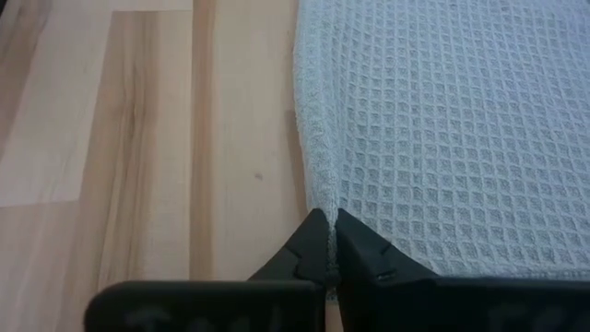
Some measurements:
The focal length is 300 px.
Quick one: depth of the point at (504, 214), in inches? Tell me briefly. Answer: In this image, the depth of the point at (504, 214) is roughly 5.1 in.
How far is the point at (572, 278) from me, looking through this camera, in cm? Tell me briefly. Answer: The z-distance from the camera to the point at (572, 278) is 12.0 cm.
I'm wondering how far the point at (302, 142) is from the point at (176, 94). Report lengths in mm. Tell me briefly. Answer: The point at (176, 94) and the point at (302, 142) are 67 mm apart.
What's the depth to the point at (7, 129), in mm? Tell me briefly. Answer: Looking through the camera, the point at (7, 129) is about 129 mm away.
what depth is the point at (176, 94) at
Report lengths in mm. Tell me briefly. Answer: The camera is separated from the point at (176, 94) by 145 mm.
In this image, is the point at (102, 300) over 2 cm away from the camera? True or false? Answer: True
